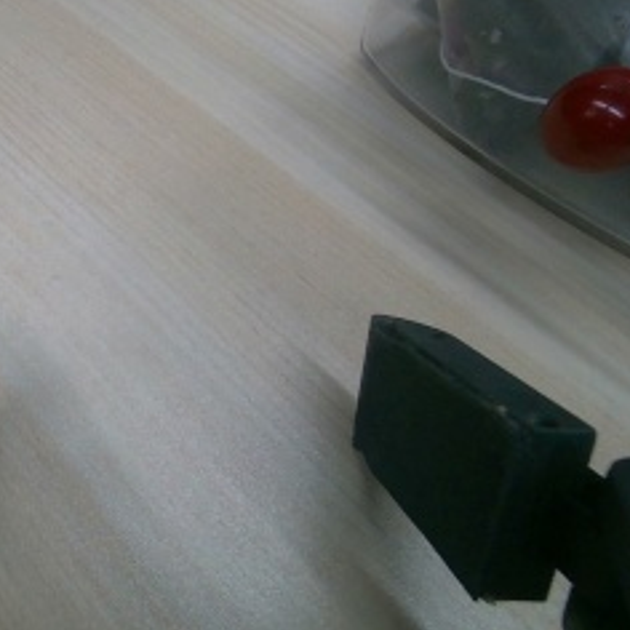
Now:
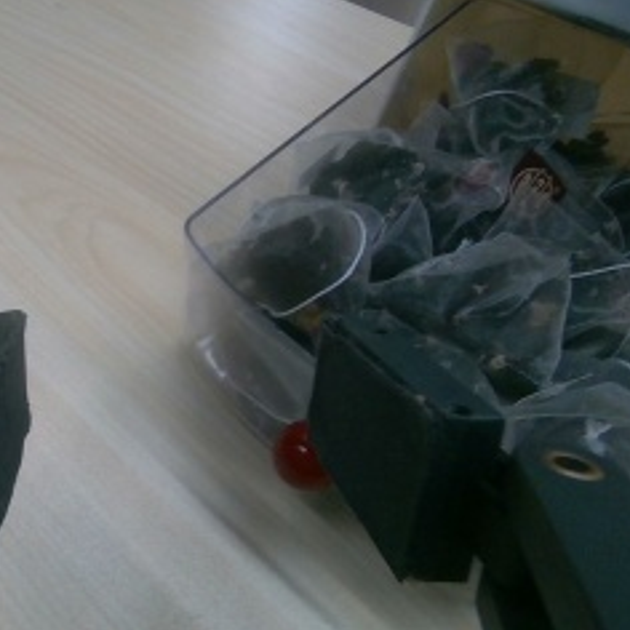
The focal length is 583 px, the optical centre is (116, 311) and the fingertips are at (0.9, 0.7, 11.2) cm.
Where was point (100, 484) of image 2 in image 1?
[268, 205]
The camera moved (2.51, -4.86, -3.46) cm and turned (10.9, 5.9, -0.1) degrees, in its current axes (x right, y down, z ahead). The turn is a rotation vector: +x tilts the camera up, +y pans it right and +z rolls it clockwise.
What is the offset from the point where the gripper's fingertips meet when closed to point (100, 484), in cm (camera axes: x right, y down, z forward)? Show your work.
Match in image 1: (268, 205)
Lens distortion: small
Without the rotation = (268, 205) rotated by (-10.9, -5.9, 0.1) degrees = (203, 318)
Shift in y = 318 − 484 = -166 px
Pixels from centre = 318 − 311 = 7 px
Depth = (focal length × move down − pixels from centre × move ahead) ÷ shift = (583 × (-4.86) − 7 × (-3.46)) ÷ (-166) = (-2833.38 − (-24.22)) ÷ (-166) = -2809.16 ÷ (-166) = 16.9 cm
Right of the camera = (x − centre x) × depth ÷ focal length = (100 − 116) × 16.9 ÷ 583 = -0.5 cm
Down from the camera = (y − centre y) × depth ÷ focal length = (484 − 311) × 16.9 ÷ 583 = 5.0 cm
Offset = (right, down, depth) − fingertips = (-0.5, 5.0, 16.9) − (0.9, 0.7, 11.2) = (-1.4, 4.3, 5.7) cm
Would closing now pinch that exact spot? no
